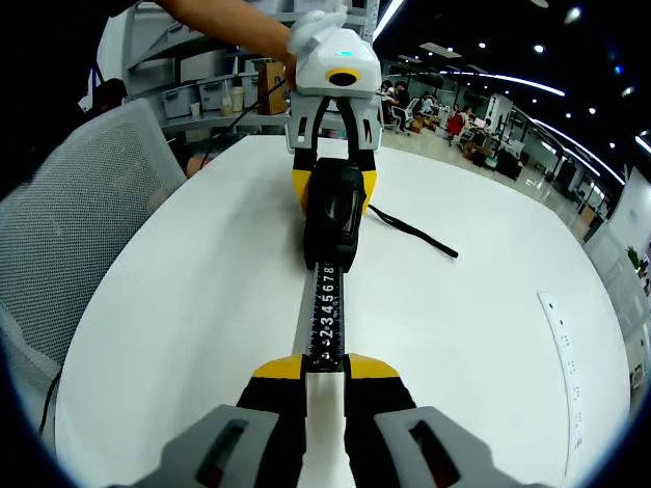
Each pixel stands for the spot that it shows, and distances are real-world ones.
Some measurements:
Input: Now find how far the spot at (401, 174) is from the spot at (416, 80). Tell me briefly.
Output: Roughly 5764 millimeters.
Input: Depth to the spot at (416, 80), please. Tell me briefly.
Output: Somewhere near 4002 millimeters.
Input: The spot at (287, 315) is how far from the camera? Tell me briefly.
Output: It's about 167 millimeters away.
Input: How far away does the spot at (301, 271) sit from the point where this was shot? Tell me briefly.
Output: The spot at (301, 271) sits about 202 millimeters away.
Input: The spot at (223, 232) and the spot at (471, 91): which one is nearer to the camera? Tell me briefly.
Output: The spot at (223, 232) is the nearer one.
